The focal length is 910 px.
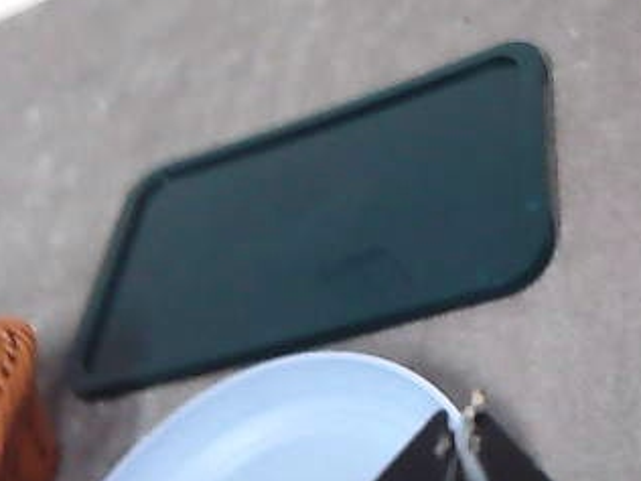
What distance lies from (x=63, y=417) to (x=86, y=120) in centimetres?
27.3

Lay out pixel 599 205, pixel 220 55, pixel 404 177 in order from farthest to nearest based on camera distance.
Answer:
pixel 220 55 > pixel 404 177 > pixel 599 205

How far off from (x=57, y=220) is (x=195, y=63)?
0.143 metres

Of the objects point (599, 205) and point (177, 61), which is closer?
point (599, 205)

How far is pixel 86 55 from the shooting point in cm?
77.2

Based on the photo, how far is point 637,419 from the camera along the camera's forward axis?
0.313 metres

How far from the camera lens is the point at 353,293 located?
424 mm

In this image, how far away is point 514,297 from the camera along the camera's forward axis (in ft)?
1.243

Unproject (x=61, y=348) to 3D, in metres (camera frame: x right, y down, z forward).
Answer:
(-0.139, 0.059, 0.528)

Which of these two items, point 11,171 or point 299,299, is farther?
point 11,171

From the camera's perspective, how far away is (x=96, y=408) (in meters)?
0.481

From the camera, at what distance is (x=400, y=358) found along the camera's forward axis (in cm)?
39.4

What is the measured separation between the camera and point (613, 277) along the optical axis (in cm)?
35.7

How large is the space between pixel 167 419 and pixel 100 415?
8.0 cm

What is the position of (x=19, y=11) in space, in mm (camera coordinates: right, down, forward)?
(-281, -217, 929)

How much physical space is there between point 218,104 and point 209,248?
0.458ft

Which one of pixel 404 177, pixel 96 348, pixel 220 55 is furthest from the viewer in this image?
pixel 220 55

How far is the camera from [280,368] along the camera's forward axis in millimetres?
392

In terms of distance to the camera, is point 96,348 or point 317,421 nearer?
point 317,421

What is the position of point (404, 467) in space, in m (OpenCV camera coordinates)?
(0.010, 0.027, 0.107)

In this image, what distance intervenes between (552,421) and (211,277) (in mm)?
216

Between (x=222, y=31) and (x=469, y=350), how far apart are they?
38.1 cm

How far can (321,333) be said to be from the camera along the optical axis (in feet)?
1.369
